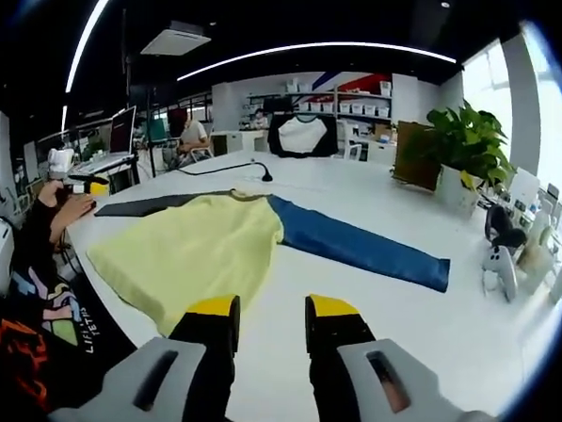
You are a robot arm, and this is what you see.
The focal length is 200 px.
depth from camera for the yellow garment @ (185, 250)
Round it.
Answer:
0.3 m
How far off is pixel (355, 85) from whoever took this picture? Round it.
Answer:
4.2 m
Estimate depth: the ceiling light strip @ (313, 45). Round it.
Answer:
2.8 m
